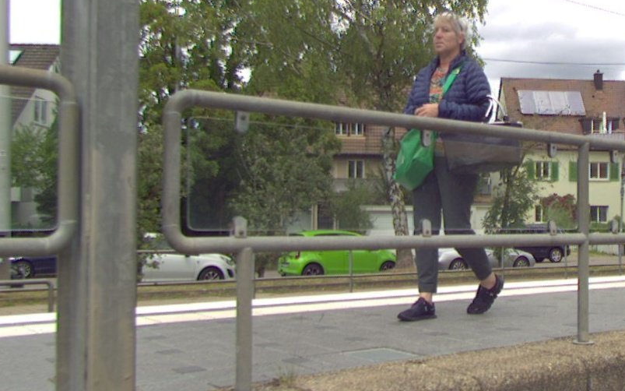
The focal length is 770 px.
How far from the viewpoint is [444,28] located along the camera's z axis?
429cm

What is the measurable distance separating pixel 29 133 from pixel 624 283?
37.7 metres

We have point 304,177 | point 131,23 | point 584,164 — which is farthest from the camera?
point 584,164

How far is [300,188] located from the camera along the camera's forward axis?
8.14 ft

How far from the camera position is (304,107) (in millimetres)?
2554

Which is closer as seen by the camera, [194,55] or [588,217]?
[588,217]

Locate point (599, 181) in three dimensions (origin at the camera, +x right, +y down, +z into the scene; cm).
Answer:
(126, -6, 326)

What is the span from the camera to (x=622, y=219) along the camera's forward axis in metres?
3.46

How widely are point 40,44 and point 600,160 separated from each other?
43.5 meters

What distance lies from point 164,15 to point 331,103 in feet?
1.94

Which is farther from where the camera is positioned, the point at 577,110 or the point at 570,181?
the point at 570,181

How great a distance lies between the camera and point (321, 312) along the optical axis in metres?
4.52

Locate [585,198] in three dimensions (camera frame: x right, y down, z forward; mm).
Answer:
(1215, 10, 3297)

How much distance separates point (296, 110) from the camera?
2.53 metres

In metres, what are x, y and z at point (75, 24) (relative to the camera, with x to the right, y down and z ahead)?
(-0.63, -0.45, 2.22)

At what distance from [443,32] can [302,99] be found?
2.06m

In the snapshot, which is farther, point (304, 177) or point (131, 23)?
point (304, 177)

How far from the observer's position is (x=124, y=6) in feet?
7.22

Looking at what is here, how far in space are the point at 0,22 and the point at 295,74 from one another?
816 cm

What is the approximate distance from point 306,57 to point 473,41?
46.5ft

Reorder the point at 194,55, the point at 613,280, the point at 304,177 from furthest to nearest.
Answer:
the point at 194,55
the point at 613,280
the point at 304,177

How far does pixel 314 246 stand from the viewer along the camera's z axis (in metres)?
2.52

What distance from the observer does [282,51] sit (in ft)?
66.6
